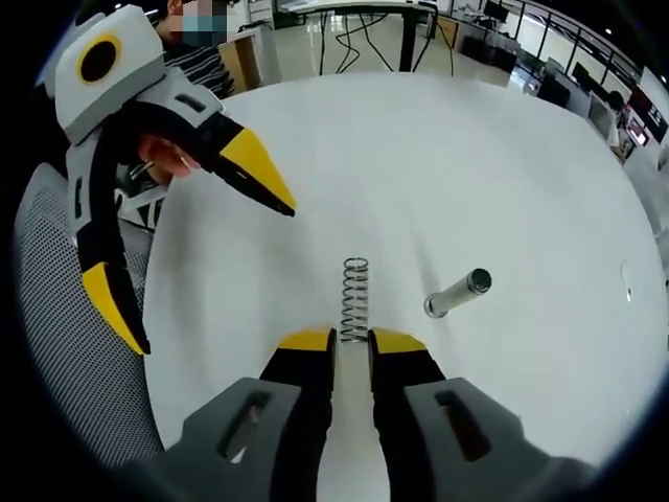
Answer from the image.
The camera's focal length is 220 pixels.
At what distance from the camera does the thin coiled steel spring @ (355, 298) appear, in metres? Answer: The depth is 0.135 m.
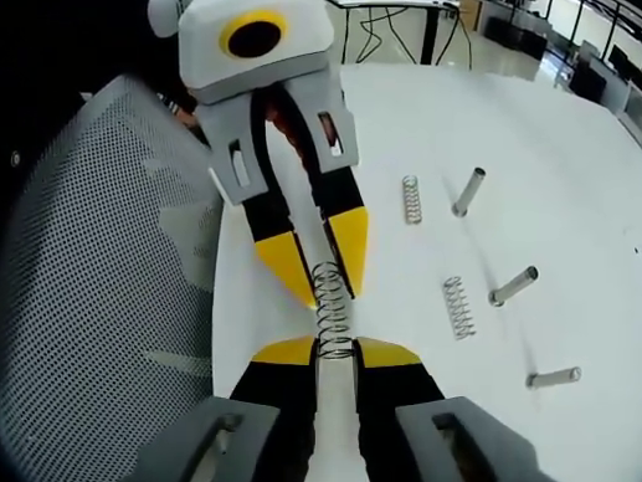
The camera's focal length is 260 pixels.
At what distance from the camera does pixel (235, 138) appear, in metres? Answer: The depth is 0.124 m.
